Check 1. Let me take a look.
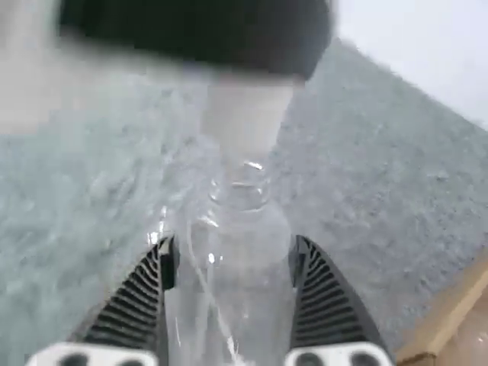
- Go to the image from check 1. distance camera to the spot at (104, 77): 30.7cm.
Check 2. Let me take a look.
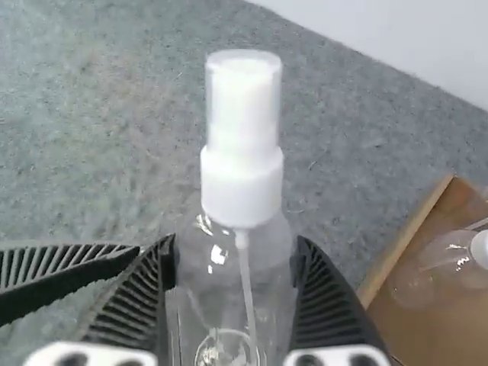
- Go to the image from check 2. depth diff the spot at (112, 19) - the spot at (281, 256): 34.0cm.
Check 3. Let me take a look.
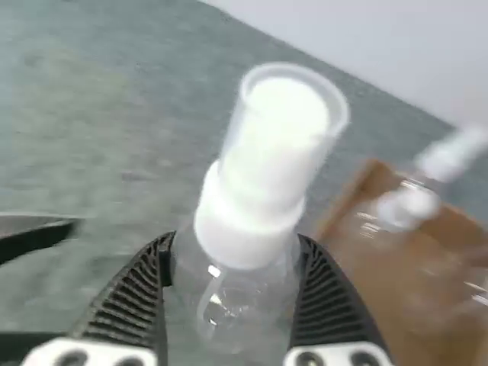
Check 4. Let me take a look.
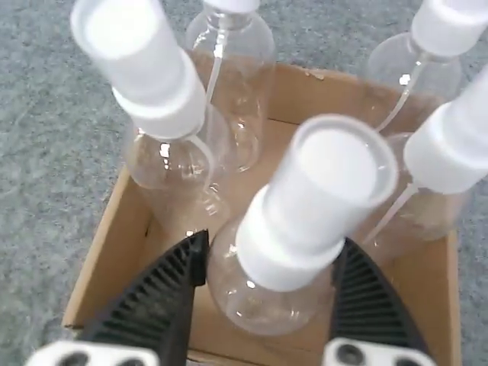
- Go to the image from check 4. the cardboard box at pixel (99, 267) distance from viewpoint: 15.3cm.
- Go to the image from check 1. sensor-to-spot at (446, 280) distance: 25.4cm.
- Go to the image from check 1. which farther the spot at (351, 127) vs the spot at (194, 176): The spot at (351, 127).
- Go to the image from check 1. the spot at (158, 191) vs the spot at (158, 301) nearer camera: The spot at (158, 301).
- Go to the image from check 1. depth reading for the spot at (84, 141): 26.6cm.
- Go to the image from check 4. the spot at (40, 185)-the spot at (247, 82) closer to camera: The spot at (247, 82).
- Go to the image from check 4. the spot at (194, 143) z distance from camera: 12.1cm.
